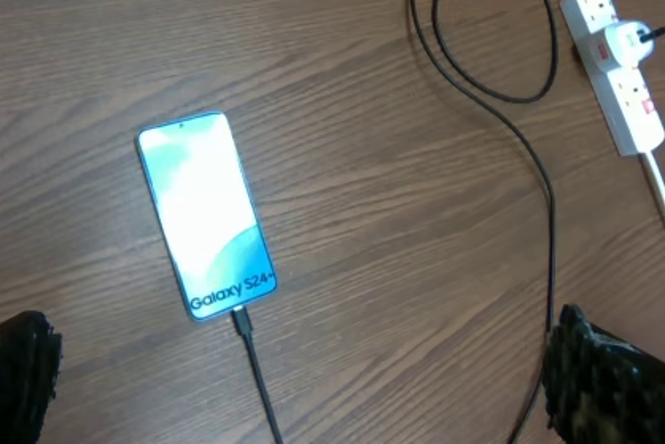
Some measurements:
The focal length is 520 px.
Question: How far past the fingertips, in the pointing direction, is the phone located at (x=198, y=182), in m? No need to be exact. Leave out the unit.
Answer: 0.30

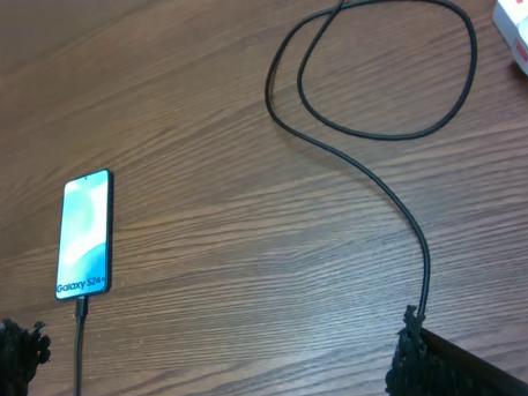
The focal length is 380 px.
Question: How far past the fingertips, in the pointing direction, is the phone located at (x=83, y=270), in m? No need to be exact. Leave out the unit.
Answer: 0.29

